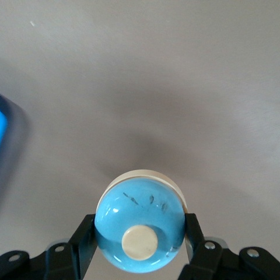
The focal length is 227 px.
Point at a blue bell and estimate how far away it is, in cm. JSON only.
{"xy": [140, 230], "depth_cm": 12.2}
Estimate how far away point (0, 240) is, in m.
0.34
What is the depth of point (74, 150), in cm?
29.3
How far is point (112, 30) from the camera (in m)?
0.26
